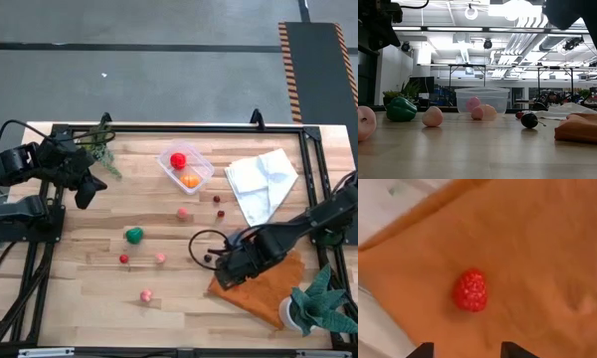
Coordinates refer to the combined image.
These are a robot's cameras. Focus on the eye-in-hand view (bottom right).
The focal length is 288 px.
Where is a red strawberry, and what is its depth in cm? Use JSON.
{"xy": [471, 290], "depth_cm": 18.4}
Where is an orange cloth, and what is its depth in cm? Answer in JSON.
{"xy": [580, 250], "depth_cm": 17.5}
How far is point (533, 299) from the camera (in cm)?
18.9
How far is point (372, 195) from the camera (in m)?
0.186
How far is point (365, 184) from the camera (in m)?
0.184
